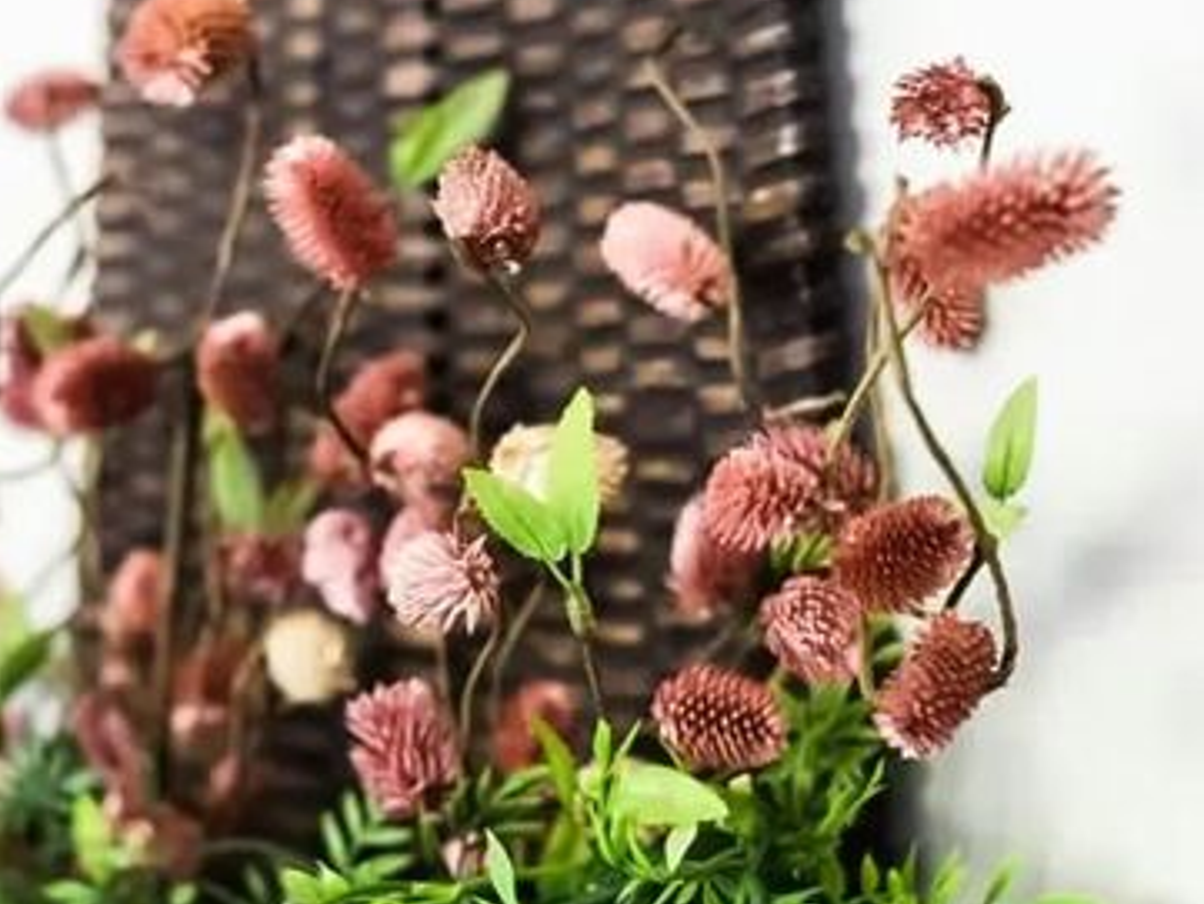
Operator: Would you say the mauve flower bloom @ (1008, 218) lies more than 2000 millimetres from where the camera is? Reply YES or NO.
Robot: NO
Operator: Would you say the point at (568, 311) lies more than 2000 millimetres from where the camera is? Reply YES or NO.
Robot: NO
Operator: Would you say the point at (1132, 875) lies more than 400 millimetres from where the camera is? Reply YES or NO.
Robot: YES
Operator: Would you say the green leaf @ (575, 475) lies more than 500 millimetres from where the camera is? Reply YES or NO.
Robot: YES
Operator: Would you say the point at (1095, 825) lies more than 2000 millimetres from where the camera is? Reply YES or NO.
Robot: NO
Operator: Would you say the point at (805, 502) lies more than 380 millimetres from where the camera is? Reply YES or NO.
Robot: YES
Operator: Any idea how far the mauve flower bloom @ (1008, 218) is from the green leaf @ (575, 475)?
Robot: 121 millimetres
